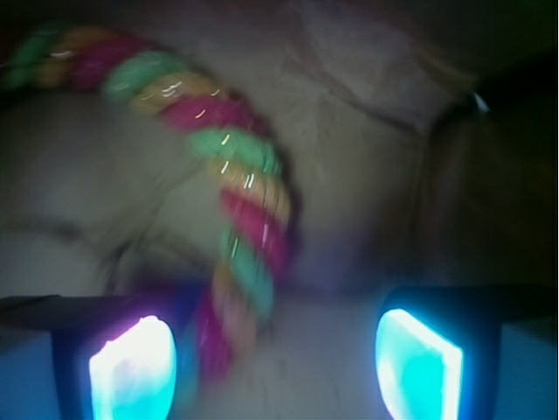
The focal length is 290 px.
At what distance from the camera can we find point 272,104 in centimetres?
9.7

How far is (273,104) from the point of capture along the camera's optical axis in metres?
0.097

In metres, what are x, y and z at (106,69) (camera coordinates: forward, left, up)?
(0.083, 0.048, 0.043)

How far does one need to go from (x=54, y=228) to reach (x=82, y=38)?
0.060m

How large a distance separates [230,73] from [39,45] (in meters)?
0.058

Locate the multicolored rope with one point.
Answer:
[237, 175]

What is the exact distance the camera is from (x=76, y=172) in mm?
92

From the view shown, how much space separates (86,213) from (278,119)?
0.072 meters

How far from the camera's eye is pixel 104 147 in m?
0.093

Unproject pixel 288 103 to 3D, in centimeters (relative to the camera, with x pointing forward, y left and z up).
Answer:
(9.8, -0.8, 3.8)

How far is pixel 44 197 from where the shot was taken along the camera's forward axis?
90 millimetres

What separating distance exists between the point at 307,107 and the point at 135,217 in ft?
0.227

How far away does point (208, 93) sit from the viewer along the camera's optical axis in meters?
0.089

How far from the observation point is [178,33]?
0.087 meters

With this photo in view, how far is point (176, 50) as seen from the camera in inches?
3.50
